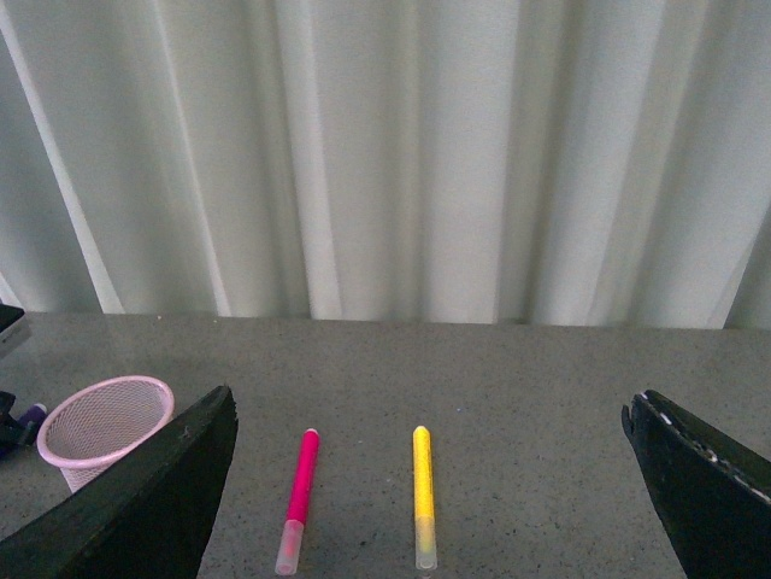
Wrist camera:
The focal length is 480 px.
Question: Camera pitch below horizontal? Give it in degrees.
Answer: About 29°

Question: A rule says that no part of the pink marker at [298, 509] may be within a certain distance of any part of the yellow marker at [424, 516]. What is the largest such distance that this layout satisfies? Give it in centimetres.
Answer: About 8.6 cm

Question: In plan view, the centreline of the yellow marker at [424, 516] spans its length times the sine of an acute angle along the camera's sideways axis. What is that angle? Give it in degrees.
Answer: About 2°

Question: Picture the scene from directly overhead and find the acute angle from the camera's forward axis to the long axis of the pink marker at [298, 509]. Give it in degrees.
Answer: About 2°

